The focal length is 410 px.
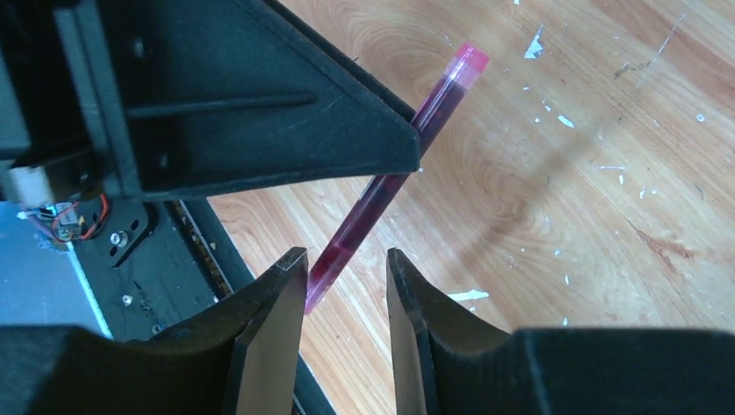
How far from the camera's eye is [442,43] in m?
0.234

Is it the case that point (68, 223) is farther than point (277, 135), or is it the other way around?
point (68, 223)

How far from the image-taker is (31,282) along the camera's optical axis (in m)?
0.409

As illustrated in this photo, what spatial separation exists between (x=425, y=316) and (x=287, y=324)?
0.045 metres

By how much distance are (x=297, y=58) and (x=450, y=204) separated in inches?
5.52

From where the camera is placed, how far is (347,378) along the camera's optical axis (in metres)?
0.254

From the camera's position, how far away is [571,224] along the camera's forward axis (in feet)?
0.667

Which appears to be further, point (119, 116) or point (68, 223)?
point (68, 223)

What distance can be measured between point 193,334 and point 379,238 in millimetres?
178

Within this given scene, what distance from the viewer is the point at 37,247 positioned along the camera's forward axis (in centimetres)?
40.4

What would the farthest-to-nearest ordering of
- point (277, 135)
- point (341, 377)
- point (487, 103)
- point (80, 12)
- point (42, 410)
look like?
point (341, 377) → point (487, 103) → point (277, 135) → point (80, 12) → point (42, 410)

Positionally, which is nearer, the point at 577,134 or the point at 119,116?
the point at 119,116

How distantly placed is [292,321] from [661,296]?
0.553 feet

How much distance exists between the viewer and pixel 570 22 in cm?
20.6

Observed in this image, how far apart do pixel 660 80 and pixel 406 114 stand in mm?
138

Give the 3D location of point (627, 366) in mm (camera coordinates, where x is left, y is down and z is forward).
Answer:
(-20, 13, 32)

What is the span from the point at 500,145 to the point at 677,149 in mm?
77

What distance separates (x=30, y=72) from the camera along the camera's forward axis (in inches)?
3.54

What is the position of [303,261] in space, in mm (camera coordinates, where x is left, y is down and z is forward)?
(22, 18, 139)

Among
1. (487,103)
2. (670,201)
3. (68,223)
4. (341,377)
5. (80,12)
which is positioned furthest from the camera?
(68,223)

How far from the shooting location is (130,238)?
1.095 feet

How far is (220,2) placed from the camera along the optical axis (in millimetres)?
105

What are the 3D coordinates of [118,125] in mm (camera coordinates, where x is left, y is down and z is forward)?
(61, -20, 100)
